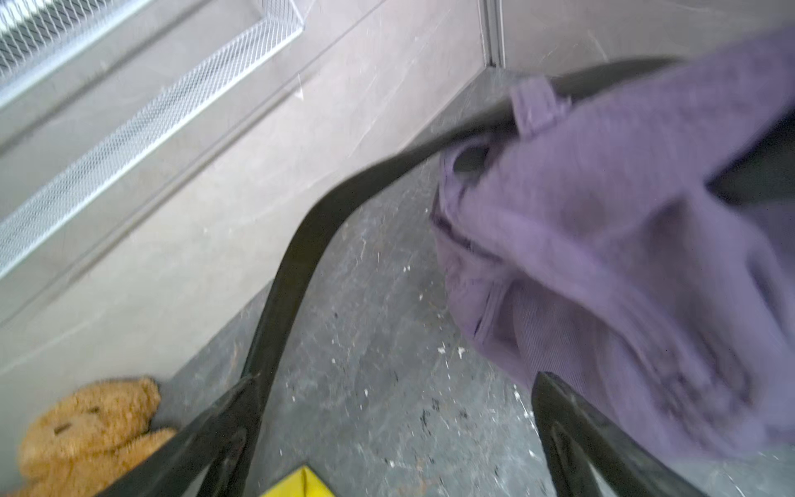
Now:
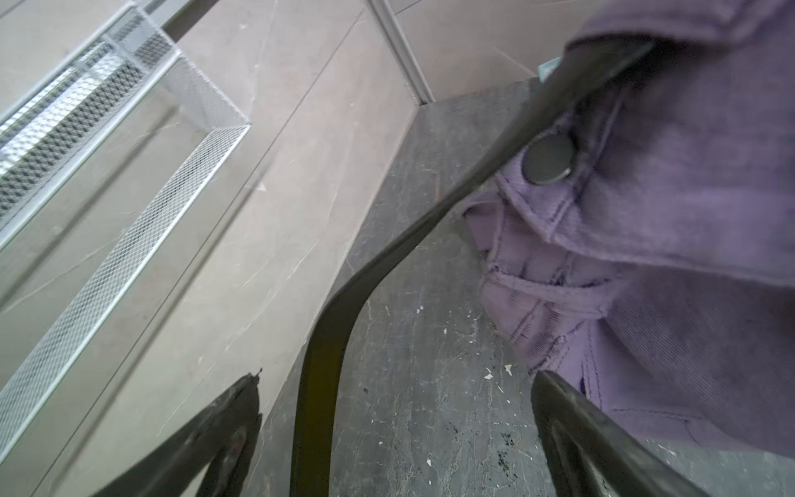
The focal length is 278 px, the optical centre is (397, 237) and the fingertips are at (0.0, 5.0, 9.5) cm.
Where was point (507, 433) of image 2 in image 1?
[437, 400]
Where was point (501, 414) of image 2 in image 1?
[439, 383]
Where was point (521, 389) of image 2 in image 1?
[464, 372]
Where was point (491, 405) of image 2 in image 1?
[433, 373]
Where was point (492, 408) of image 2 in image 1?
[433, 376]
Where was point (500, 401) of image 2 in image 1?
[442, 374]
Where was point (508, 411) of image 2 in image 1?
[445, 384]
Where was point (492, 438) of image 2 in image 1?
[423, 398]
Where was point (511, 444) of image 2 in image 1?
[436, 409]
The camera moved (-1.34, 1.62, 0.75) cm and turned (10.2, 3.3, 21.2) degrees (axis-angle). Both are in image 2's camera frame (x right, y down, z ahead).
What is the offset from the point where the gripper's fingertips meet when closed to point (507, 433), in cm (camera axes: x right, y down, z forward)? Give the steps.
Match in image 1: (437, 400)
Lens distortion: small, but non-square pixels can throw off triangulation
Depth: about 28.9 cm
Right of the camera: about 11.5 cm
Down from the camera: about 19.2 cm
Offset = (right, down, depth) - fingertips = (11.5, 19.2, 28.9) - (0.0, 5.0, 9.5) = (11.5, 14.2, 19.4) cm
Would the fingertips close on that exact spot? no
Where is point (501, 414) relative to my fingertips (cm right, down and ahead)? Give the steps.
Match in image 1: (439, 383)
Lens distortion: small, but non-square pixels can throw off triangulation
Depth: about 30.0 cm
Right of the camera: about 11.3 cm
Down from the camera: about 17.9 cm
Offset = (right, down, depth) - fingertips = (11.3, 17.9, 30.0) - (0.0, 5.0, 9.5) = (11.3, 12.9, 20.5) cm
Would the fingertips close on that exact spot? no
